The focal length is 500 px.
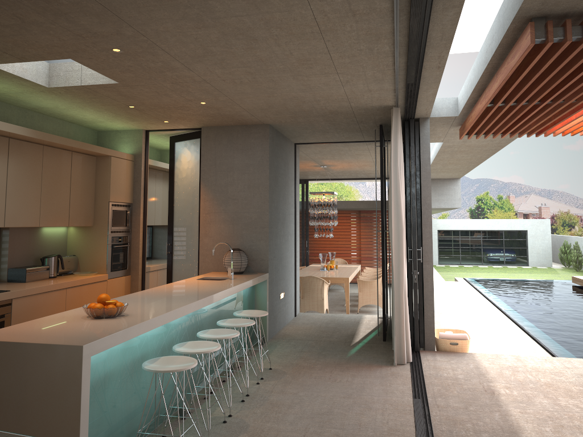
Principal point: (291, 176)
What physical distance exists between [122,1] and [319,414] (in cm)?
347

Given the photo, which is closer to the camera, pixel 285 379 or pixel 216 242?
pixel 285 379

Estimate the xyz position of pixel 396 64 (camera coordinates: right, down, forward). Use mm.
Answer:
(909, -967, 4353)

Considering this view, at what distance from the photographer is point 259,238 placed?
6.89 m

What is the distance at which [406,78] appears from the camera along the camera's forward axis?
480 cm

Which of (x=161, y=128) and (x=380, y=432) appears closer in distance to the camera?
(x=380, y=432)

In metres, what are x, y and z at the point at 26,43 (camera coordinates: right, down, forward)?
(-2.03, -1.02, 3.85)

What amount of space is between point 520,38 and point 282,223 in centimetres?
481

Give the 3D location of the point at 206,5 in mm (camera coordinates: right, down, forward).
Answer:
(-535, -1078, 3182)

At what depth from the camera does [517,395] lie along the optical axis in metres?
4.68

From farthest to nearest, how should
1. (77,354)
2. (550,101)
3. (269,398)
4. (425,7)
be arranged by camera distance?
(550,101) → (269,398) → (425,7) → (77,354)

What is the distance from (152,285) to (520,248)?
89.0ft

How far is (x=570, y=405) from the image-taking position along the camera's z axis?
14.5 ft

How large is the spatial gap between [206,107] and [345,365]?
3.36 metres

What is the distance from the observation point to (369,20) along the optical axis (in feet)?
11.2

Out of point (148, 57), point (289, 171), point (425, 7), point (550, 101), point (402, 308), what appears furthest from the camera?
point (289, 171)

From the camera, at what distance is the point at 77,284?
19.8 feet

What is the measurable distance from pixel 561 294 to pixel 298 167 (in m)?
8.92

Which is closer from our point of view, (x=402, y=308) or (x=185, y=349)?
(x=185, y=349)

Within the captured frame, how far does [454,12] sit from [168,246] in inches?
229

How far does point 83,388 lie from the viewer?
9.21 feet

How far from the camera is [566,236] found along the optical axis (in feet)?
98.2

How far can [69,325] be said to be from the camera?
11.0 feet
